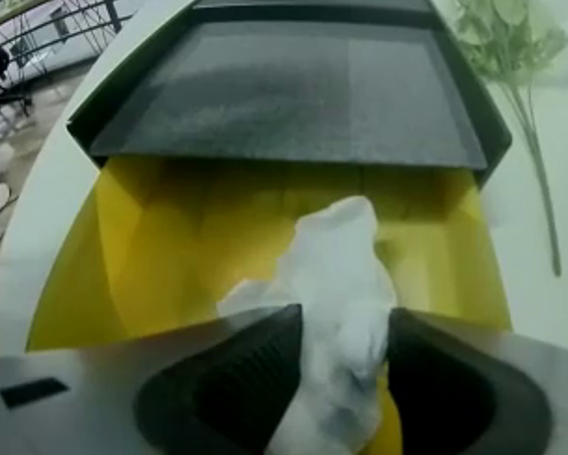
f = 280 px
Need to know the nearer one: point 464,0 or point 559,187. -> point 559,187
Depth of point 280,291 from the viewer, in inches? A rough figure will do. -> 5 inches
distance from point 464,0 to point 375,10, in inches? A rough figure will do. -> 4 inches
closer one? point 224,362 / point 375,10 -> point 224,362
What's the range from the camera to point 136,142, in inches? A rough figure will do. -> 5 inches
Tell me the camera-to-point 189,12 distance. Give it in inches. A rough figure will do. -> 7 inches
